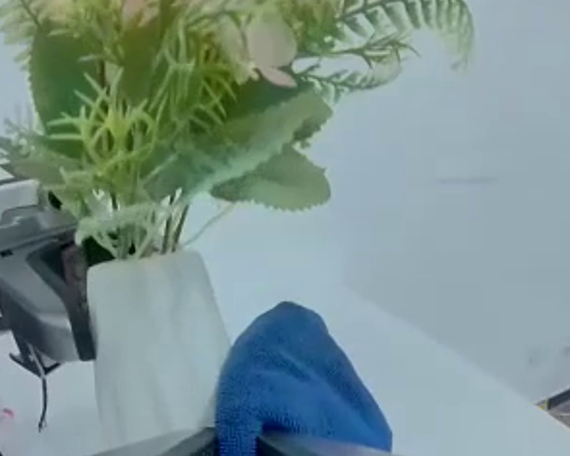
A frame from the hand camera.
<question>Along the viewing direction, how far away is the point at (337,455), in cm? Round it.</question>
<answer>7</answer>
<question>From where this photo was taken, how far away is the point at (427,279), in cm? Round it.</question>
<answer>94</answer>
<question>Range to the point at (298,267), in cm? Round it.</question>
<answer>87</answer>
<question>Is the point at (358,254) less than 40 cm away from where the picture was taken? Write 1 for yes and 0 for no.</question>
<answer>0</answer>
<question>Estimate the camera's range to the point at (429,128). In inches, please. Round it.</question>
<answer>37</answer>
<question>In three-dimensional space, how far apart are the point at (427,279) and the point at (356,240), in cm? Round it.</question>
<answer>29</answer>
